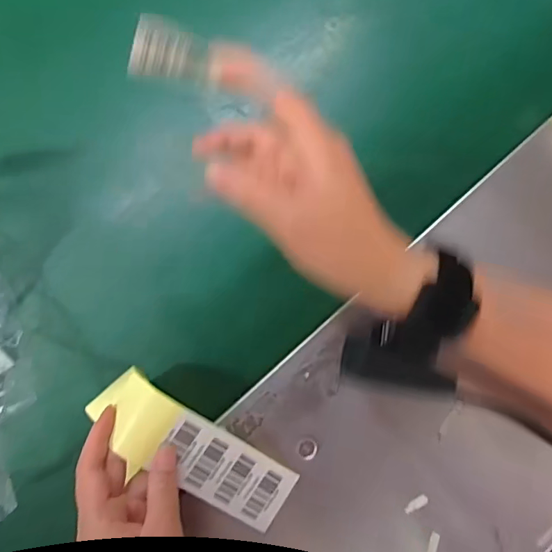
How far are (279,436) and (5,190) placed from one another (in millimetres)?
327

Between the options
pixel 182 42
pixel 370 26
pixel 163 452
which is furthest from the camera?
pixel 370 26

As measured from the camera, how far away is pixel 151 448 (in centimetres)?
35.6

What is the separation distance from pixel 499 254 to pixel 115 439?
635 millimetres

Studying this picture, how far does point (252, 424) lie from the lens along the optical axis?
39.6 cm

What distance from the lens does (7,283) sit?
0.433 meters

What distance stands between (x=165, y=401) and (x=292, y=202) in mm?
181

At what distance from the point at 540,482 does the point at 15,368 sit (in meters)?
0.463

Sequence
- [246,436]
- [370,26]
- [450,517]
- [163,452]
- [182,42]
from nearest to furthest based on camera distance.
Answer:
1. [182,42]
2. [163,452]
3. [246,436]
4. [450,517]
5. [370,26]

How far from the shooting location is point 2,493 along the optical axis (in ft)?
1.319

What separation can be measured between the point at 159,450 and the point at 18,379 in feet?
0.528

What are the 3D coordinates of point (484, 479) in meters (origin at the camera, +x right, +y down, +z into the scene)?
(0.194, 0.189, 0.461)

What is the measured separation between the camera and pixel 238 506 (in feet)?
1.227

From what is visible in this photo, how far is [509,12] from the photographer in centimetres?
50.2

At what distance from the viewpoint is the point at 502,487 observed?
1.478ft

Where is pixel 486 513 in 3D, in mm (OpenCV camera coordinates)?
(192, 217, 454)

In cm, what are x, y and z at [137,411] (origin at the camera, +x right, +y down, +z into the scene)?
(-10.1, 9.8, 36.1)

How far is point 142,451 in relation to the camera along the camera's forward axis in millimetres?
355

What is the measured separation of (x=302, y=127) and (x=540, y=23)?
0.366m

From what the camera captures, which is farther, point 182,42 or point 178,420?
point 178,420

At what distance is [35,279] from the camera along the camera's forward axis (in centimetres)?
43.8

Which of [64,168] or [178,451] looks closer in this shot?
[178,451]

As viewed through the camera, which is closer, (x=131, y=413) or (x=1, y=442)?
(x=131, y=413)
